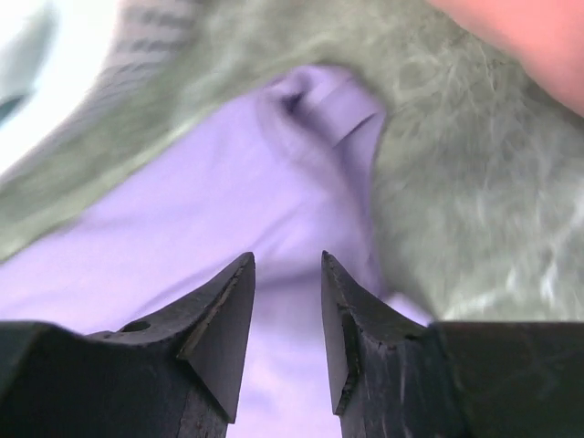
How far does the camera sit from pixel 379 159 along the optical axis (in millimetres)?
173

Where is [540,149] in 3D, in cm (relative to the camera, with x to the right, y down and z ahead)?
(10.3, -2.9, 15.1)

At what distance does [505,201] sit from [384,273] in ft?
0.224

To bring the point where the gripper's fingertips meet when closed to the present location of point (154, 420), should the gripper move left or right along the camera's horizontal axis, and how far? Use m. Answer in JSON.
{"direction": "left", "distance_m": 0.019}

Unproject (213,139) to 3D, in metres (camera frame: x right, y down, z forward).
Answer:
(-0.046, -0.042, 0.194)

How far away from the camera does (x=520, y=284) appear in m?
0.175

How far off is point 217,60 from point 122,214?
0.120 m

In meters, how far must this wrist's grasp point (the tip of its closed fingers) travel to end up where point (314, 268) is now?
0.062

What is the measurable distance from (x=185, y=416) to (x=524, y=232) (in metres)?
0.162

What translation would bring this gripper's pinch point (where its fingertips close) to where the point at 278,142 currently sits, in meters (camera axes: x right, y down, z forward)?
(-0.005, -0.056, 0.034)

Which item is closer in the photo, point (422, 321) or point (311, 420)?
point (422, 321)

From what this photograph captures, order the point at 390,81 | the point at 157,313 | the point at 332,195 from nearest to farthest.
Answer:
the point at 157,313
the point at 390,81
the point at 332,195

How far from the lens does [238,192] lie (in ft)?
0.664

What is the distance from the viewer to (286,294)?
221 mm

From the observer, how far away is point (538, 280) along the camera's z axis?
0.563 feet

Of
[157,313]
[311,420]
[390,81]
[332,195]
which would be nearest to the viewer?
[157,313]

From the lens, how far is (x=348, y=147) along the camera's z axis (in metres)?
0.176

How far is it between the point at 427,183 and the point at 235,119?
3.99 inches

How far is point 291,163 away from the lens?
0.610ft

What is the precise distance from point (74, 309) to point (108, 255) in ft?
0.246

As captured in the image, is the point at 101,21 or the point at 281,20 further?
the point at 281,20

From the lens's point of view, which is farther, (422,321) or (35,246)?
(35,246)

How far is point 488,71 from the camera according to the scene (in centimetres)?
14.7

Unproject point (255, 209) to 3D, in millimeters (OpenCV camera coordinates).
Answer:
(-25, -4, 203)

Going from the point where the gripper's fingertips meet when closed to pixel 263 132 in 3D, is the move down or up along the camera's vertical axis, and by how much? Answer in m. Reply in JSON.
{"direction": "up", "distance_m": 0.062}

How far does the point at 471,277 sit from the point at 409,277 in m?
0.030

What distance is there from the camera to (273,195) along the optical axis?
197 mm
